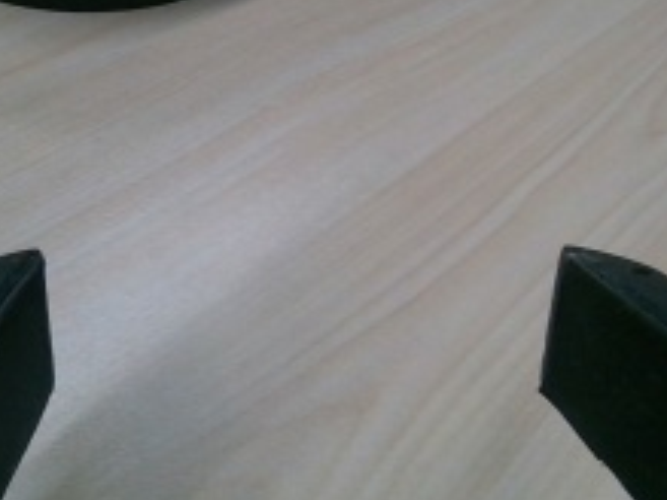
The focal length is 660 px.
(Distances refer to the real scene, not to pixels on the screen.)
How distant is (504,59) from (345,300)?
0.110m

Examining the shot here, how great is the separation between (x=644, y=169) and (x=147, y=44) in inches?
6.14

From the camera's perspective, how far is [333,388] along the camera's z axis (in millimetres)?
151

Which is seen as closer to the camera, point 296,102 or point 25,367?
point 25,367

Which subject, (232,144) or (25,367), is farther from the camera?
(232,144)

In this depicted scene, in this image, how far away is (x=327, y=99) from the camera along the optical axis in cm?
19.2

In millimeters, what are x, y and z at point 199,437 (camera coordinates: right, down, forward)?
(-28, 39, 136)

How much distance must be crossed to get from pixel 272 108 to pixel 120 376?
0.087 meters

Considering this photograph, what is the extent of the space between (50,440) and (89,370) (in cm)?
1.6

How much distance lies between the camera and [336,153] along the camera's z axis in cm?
18.4

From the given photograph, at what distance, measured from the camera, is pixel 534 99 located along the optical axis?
0.220 meters

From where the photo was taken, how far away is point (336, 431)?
0.147 meters

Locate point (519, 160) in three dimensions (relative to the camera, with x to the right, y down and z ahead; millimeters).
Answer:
(54, -27, 205)

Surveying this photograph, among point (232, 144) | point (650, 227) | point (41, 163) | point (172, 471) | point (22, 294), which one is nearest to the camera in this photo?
point (22, 294)

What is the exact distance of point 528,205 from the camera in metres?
0.197

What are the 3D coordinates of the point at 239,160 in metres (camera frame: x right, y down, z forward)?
(-0.025, -0.024, 0.172)

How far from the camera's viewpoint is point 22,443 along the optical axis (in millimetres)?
82

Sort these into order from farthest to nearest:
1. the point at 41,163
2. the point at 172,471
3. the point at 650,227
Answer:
the point at 650,227 > the point at 41,163 > the point at 172,471

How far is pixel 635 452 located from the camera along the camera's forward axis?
3.41 inches

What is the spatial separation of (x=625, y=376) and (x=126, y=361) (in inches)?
3.74

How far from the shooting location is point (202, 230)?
0.159m

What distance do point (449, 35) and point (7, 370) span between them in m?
0.186

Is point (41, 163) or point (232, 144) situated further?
point (232, 144)
